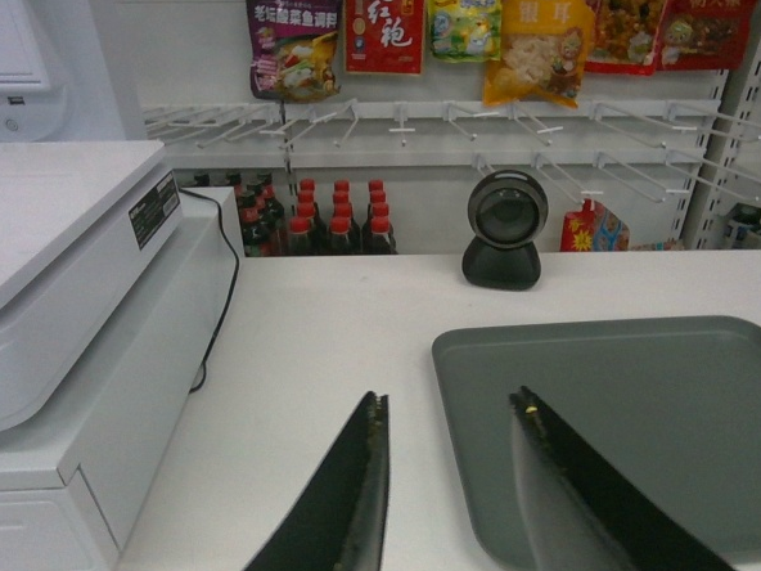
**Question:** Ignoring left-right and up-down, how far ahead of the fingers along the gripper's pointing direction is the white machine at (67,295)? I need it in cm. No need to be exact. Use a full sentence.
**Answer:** For the fingertips to be even with the white machine at (67,295), the arm must advance 17 cm.

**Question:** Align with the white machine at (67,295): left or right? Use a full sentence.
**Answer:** To grasp the white machine at (67,295), the jaws have to slide left.

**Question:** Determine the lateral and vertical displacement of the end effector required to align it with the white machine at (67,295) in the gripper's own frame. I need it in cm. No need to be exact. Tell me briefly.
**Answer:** It's 20 cm left and 8 cm down.

